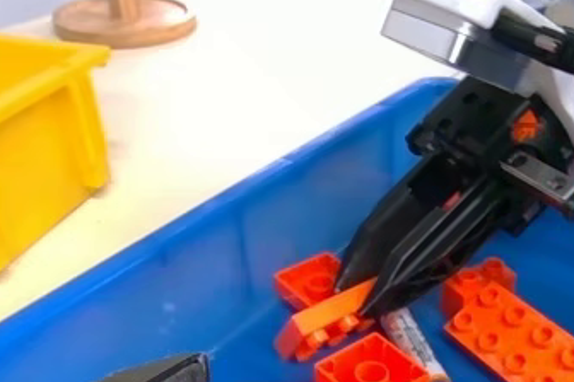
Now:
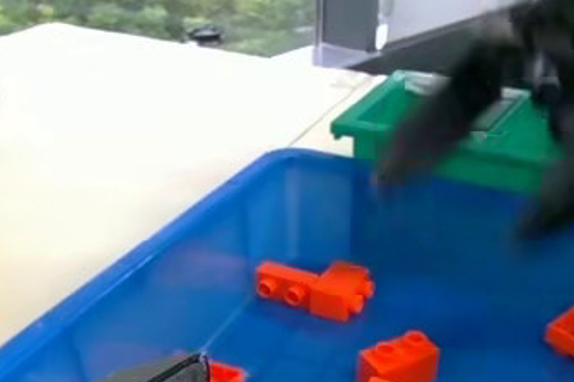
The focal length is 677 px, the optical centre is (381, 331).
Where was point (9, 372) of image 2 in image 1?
[190, 231]
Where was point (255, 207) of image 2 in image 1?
[403, 127]
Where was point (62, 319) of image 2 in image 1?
[232, 197]
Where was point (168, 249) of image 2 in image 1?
[322, 153]
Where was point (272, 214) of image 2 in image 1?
hidden
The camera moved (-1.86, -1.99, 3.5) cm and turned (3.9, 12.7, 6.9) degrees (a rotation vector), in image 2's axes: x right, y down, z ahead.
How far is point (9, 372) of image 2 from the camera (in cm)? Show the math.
Match in image 1: (190, 231)
Lens distortion: small
Without the rotation = (190, 231) rotated by (-3.9, -12.7, -6.9) degrees = (7, 306)
Disparity in y = 306 − 372 = -66 px
Pixels from centre = 306 − 331 = -25 px
Depth = (focal length × move down − pixels from centre × move ahead) ÷ disparity = (677 × (-1.99) − (-25) × 3.5) ÷ (-66) = (-1347.23 − (-87.5)) ÷ (-66) = -1259.73 ÷ (-66) = 19.1 cm
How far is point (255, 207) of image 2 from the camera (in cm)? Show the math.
Match in image 1: (403, 127)
Lens distortion: small
Without the rotation = (403, 127) rotated by (-3.9, -12.7, -6.9) degrees = (230, 181)
Disparity in y = 181 − 207 = -26 px
Pixels from centre = 181 − 331 = -150 px
Depth = (focal length × move down − pixels from centre × move ahead) ÷ disparity = (677 × (-1.99) − (-150) × 3.5) ÷ (-26) = (-1347.23 − (-525)) ÷ (-26) = -822.23 ÷ (-26) = 31.6 cm
